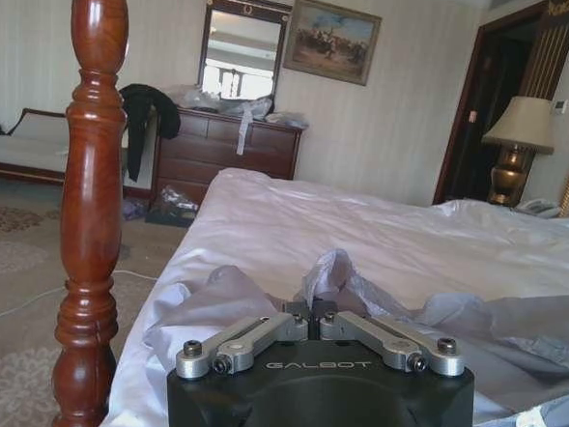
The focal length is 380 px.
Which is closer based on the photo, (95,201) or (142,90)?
(95,201)

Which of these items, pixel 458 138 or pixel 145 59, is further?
pixel 458 138

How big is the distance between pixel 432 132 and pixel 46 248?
3455mm

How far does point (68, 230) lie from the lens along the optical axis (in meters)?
0.623

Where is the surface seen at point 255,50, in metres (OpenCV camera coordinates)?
(-0.259, -1.458, 3.426)

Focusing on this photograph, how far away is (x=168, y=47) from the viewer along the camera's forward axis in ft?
11.064

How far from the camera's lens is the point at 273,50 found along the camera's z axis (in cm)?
344.6

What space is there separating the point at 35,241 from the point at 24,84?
6.277 ft

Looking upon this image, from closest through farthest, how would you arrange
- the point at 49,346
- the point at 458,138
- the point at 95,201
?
the point at 95,201 < the point at 49,346 < the point at 458,138

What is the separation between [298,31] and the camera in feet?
11.356

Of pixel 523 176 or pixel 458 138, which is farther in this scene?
pixel 458 138

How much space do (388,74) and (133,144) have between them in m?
2.426

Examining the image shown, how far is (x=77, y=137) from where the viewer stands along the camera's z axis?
597 millimetres

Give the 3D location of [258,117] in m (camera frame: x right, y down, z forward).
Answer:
(-0.216, -0.798, 3.178)

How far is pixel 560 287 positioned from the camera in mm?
837

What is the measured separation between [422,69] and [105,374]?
3.810m

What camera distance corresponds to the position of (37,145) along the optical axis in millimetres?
3025

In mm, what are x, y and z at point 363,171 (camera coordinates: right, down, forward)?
(801, -423, 3849)

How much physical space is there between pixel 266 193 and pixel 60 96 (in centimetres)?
297.0

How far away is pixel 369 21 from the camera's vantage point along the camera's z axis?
351.4cm

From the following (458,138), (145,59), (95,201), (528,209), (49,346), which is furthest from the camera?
(458,138)

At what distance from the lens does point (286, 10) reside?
11.036 feet

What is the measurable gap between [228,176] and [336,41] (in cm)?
252.3
